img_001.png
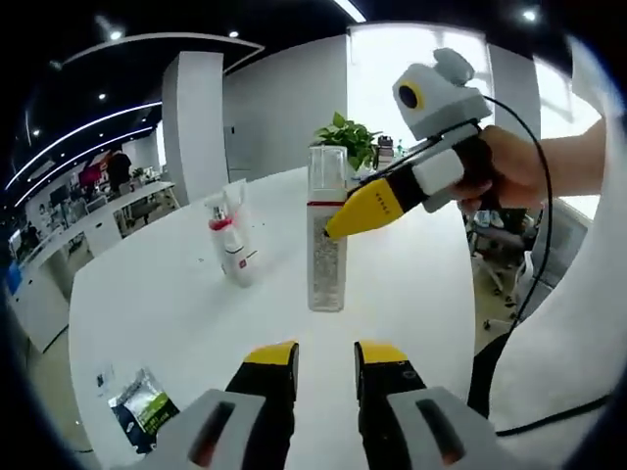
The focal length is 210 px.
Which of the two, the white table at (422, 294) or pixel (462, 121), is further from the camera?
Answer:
The white table at (422, 294)
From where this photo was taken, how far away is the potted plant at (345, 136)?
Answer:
0.885 meters
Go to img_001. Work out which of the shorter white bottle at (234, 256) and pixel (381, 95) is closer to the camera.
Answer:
The shorter white bottle at (234, 256)
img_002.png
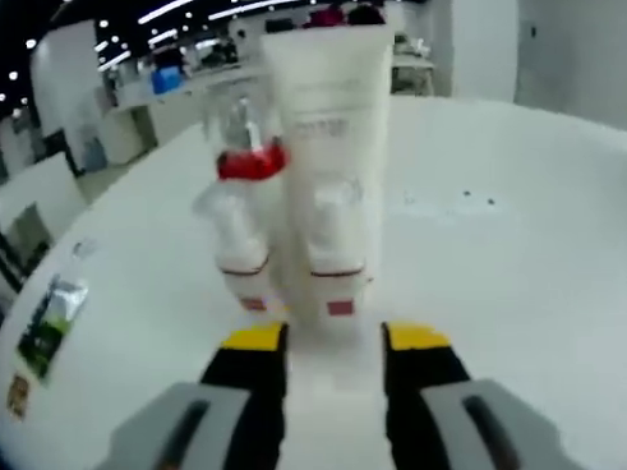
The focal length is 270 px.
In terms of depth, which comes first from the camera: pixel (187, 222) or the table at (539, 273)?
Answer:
The table at (539, 273)
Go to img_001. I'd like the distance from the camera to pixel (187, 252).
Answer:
0.487 meters
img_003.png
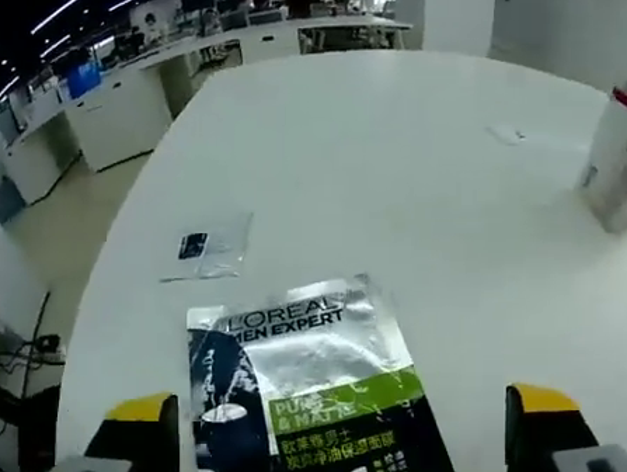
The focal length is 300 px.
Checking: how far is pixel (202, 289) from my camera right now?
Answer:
0.189 meters
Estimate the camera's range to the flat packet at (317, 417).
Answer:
0.122 meters
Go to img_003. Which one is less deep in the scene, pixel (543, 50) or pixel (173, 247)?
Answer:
Pixel (173, 247)
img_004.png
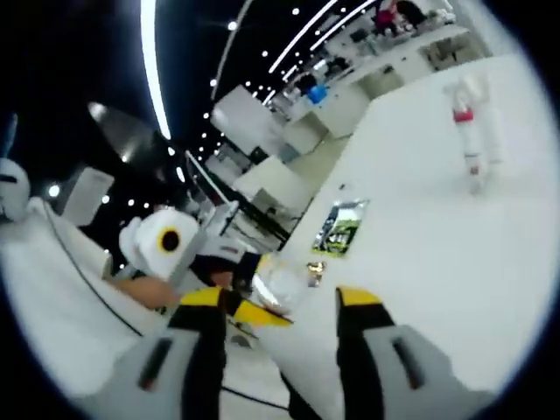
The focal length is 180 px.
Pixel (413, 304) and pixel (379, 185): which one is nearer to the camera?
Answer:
Pixel (413, 304)
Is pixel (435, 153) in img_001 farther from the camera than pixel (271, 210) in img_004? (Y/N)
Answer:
N
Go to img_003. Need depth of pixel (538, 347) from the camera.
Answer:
0.128 meters
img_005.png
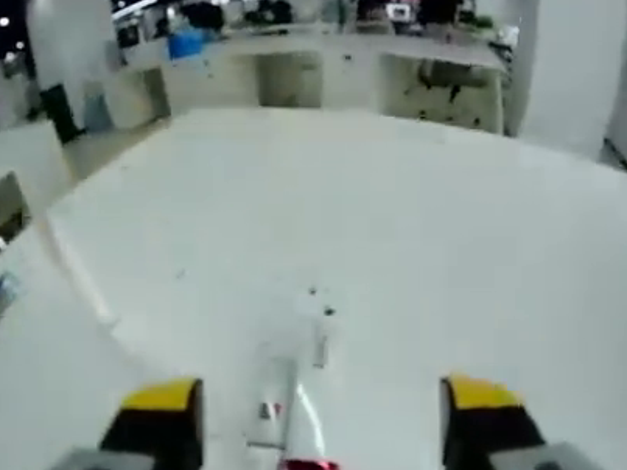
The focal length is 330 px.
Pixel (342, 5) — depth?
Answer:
4.281 meters
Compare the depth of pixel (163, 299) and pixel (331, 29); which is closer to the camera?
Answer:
Pixel (163, 299)
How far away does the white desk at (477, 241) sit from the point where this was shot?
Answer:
0.386 meters
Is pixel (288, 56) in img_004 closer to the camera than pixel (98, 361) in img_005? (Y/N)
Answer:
N
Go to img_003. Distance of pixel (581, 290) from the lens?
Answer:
0.147 meters
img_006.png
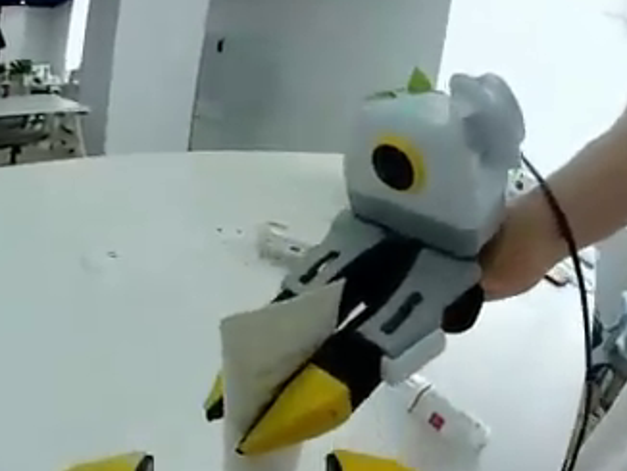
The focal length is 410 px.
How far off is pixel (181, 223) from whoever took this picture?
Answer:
0.663 meters
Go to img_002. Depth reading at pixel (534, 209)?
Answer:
0.245 meters
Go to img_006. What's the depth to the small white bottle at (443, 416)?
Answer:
0.340 meters
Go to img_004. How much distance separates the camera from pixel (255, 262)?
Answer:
0.171 meters
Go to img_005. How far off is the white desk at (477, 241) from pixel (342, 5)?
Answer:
5.378 meters
